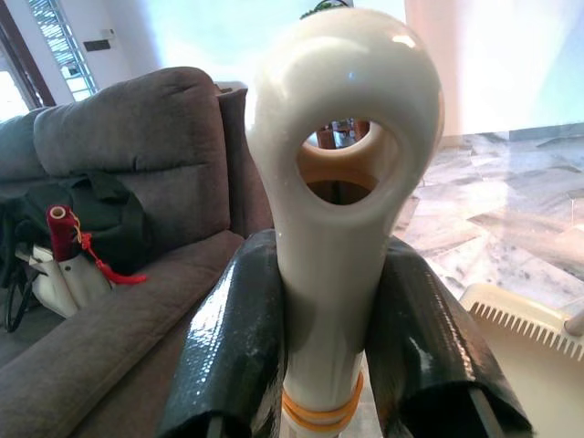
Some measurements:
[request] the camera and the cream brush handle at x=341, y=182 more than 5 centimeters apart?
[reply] Yes
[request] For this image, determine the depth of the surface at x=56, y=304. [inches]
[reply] 34.4
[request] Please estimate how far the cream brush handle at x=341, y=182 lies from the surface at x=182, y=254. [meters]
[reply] 0.840
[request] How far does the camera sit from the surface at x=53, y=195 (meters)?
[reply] 0.861
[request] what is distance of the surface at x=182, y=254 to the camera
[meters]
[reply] 0.860
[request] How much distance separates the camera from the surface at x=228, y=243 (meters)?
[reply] 0.909
